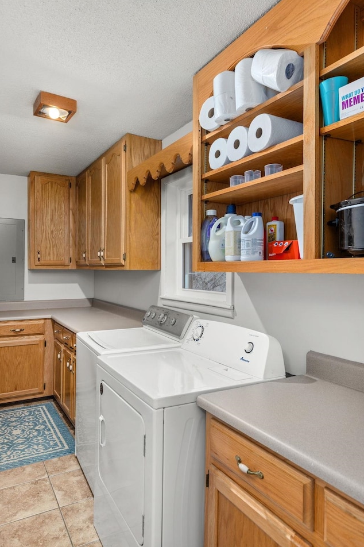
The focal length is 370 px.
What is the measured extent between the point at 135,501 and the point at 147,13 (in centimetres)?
185

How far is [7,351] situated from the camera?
3.31 metres

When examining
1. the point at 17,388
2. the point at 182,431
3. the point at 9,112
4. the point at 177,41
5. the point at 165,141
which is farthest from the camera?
the point at 17,388

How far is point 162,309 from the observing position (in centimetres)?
247

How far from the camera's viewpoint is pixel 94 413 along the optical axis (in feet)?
6.39

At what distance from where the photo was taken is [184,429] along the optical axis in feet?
4.29

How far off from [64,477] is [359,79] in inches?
101

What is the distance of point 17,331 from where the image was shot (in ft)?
11.0

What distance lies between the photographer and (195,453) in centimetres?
133

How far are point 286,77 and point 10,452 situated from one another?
282 cm

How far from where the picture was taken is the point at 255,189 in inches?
58.7

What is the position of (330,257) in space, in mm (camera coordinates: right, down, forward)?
(466, -51, 1153)

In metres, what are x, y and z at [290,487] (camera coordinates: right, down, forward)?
(0.27, 0.54, 0.93)

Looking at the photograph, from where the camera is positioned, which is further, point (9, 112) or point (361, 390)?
point (9, 112)

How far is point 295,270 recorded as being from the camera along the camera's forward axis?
1216mm

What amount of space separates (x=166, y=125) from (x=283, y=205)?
1.22 meters

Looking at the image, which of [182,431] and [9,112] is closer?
[182,431]

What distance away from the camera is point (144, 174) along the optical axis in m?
2.41

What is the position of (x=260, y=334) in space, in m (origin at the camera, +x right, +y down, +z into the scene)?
(0.33, 0.26, 1.57)

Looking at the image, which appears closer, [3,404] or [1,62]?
[1,62]

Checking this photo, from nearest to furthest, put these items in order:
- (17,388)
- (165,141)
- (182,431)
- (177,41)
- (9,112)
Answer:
1. (182,431)
2. (177,41)
3. (9,112)
4. (165,141)
5. (17,388)

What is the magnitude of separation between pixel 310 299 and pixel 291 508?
2.70 feet

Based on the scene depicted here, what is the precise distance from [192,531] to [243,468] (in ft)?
1.55
